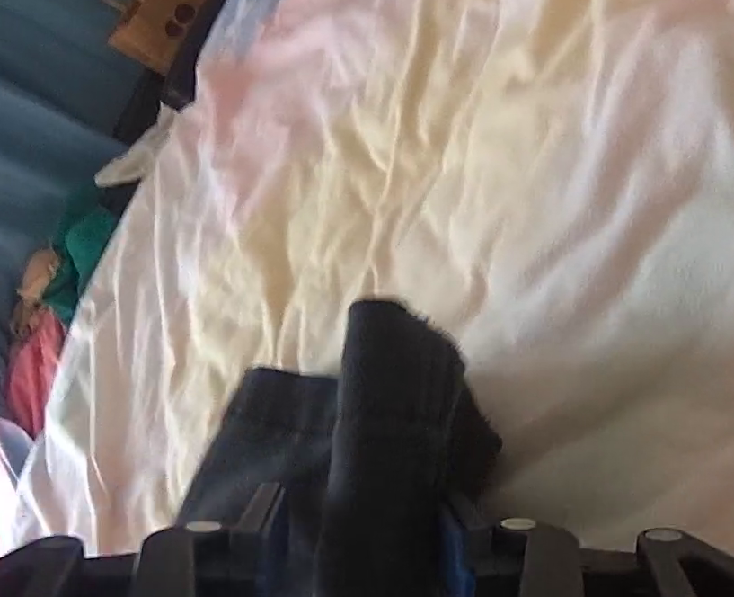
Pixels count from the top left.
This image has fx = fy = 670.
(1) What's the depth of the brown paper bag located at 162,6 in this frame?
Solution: The camera is 141.7 cm from the brown paper bag located at 162,6.
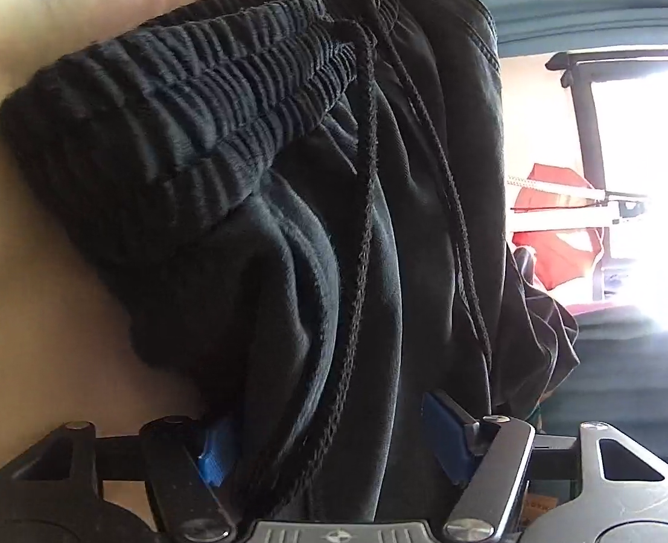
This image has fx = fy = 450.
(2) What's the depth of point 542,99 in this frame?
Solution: The camera is 157.8 cm from point 542,99.
